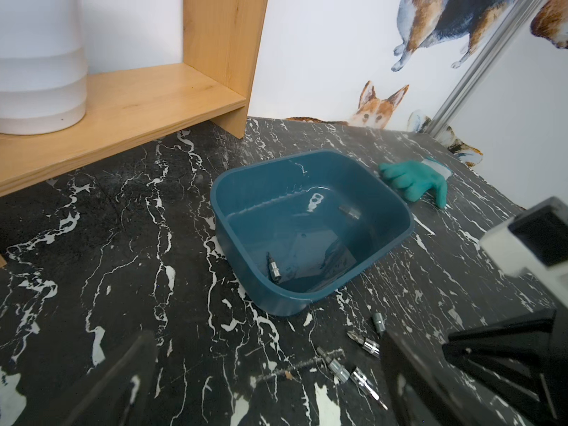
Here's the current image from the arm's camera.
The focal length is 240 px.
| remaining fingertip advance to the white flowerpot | 138mm |
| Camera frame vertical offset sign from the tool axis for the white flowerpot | up |
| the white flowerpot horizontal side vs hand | left |
